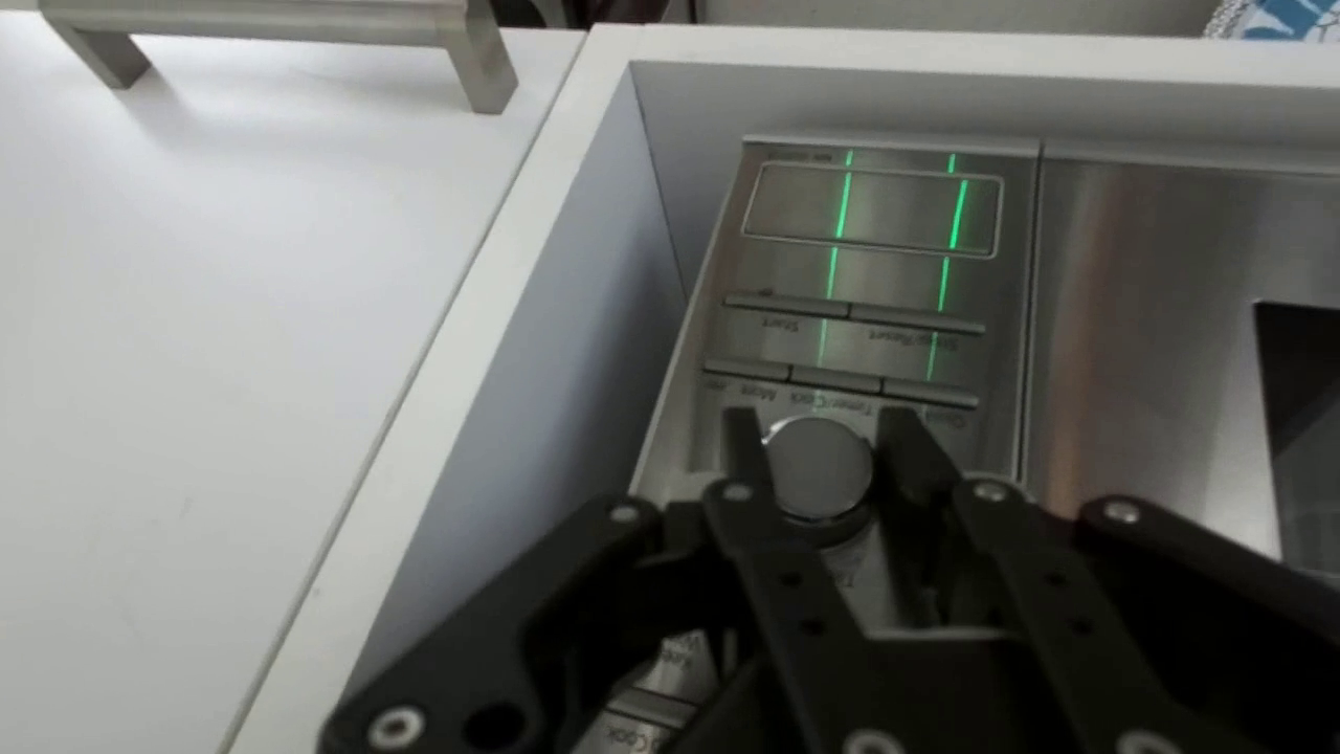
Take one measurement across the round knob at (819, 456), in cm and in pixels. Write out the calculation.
Real span ≈ 2.4 cm
Opposite edges: (811, 417), (832, 519)
Span in pixels = √((832 - 811)² + (519 - 417)²) = 104 px
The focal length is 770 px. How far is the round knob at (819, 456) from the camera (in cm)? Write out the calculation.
Distance = focal length × real span / span in pixels = 770 × 2.4 / 104 = 17.8 cm
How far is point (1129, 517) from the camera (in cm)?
11.8
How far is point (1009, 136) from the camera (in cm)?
23.7
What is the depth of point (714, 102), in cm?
26.0
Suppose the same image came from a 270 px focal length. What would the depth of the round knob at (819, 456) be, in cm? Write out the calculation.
Distance = focal length × real span / span in pixels = 270 × 2.4 / 104 = 6.2 cm
